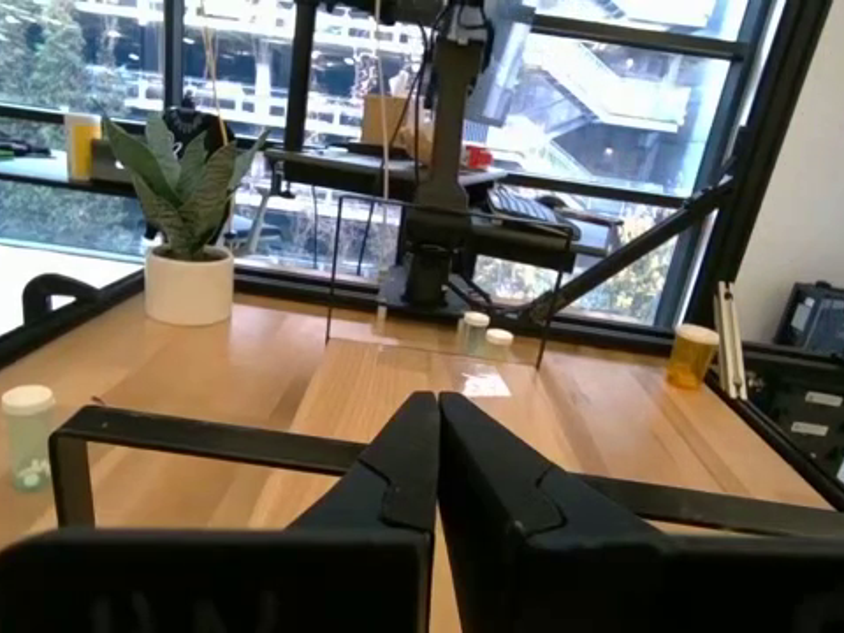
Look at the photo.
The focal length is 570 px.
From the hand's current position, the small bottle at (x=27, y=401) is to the left.
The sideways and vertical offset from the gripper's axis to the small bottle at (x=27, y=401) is 22.5 centimetres left and 10.3 centimetres down.
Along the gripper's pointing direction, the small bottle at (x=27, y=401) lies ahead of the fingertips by 20.2 centimetres.
